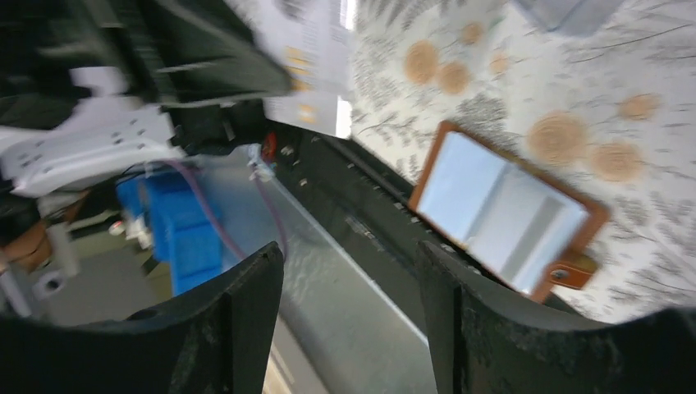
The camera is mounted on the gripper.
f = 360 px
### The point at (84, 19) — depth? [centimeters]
19.3cm

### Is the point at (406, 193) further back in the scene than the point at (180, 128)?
nope

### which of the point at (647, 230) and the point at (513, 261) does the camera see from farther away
the point at (513, 261)

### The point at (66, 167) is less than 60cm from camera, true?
yep

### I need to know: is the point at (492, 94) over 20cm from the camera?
yep

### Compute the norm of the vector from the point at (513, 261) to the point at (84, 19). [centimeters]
34.6cm

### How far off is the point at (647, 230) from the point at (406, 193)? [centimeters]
21.3cm

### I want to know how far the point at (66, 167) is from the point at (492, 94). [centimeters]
50.1cm

